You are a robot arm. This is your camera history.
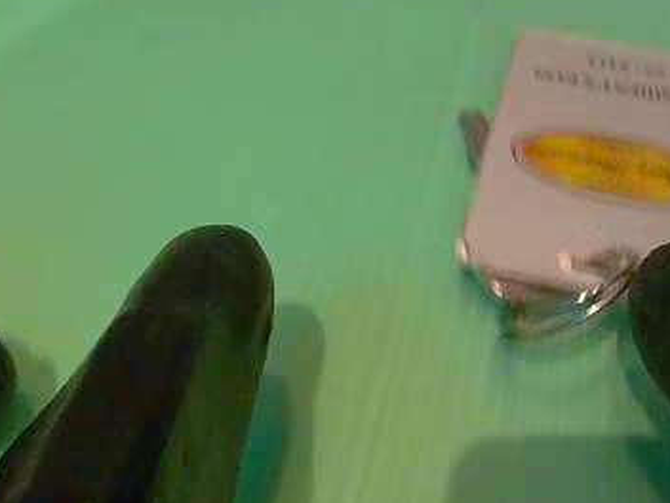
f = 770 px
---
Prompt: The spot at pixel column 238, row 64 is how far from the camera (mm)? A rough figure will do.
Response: 183 mm

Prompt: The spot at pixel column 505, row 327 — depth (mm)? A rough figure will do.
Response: 121 mm

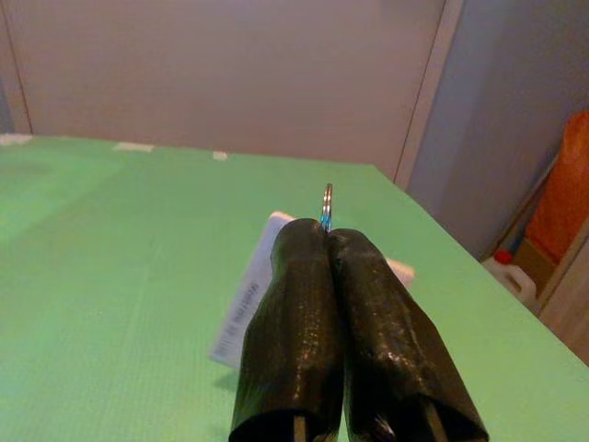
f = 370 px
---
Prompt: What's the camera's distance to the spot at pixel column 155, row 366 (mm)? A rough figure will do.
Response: 185 mm

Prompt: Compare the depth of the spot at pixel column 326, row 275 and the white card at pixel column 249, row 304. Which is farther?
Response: the white card at pixel column 249, row 304

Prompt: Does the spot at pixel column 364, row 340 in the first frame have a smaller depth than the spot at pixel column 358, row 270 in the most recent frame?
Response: nope

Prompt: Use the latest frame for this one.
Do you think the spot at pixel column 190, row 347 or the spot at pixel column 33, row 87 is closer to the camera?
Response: the spot at pixel column 190, row 347

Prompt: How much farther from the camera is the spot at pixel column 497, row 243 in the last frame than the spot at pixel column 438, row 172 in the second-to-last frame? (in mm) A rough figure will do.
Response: 840 mm

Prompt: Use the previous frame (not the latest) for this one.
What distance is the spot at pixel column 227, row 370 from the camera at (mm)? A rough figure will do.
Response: 82 mm

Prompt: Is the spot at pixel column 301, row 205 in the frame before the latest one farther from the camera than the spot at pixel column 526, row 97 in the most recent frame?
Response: nope

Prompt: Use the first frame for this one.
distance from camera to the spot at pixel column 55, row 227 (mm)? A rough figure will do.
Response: 147 mm

